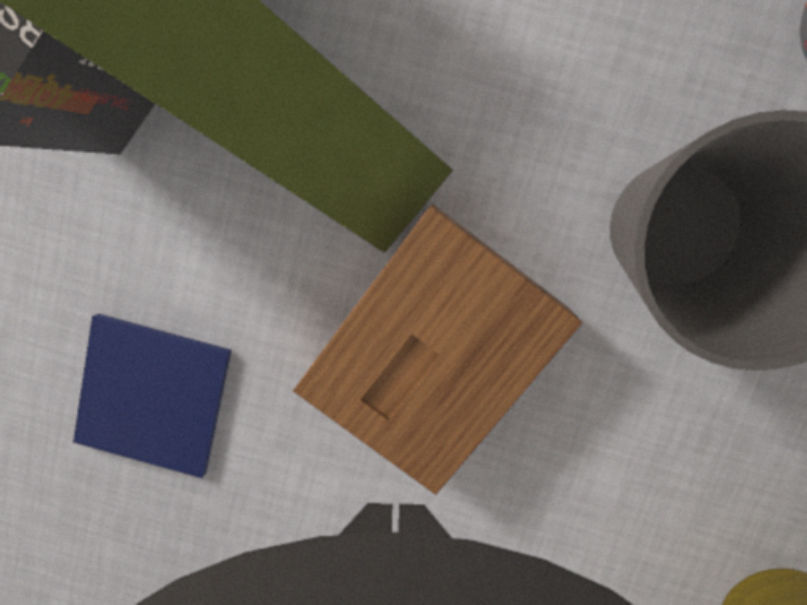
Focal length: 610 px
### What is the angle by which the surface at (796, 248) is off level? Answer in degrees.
about 81°

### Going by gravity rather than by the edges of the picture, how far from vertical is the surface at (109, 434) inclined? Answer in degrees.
about 90°

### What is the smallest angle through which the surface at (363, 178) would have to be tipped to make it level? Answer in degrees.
about 37°

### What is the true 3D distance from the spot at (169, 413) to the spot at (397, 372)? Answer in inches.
about 5 inches

